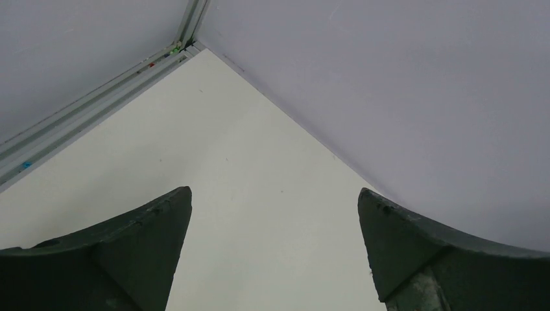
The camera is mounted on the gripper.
The spot at pixel 341,291 is less than 87cm from camera, true? True or false?
true

distance camera the spot at pixel 456,259
Measure in cm. Roughly is fine.
around 7cm

For this image, determine the depth of the spot at pixel 91,210. Measure in cm. Roughly is fine.
around 37cm

what depth is the spot at pixel 282,206 at
Measure in cm. Roughly is fine.
around 55cm

Judging by depth only, is the spot at pixel 24,69 nearer to the viewer than the spot at pixel 534,188? True or false?
true

What's the depth to the spot at pixel 111,113? Measure in cm. Roughly is fine.
around 46cm

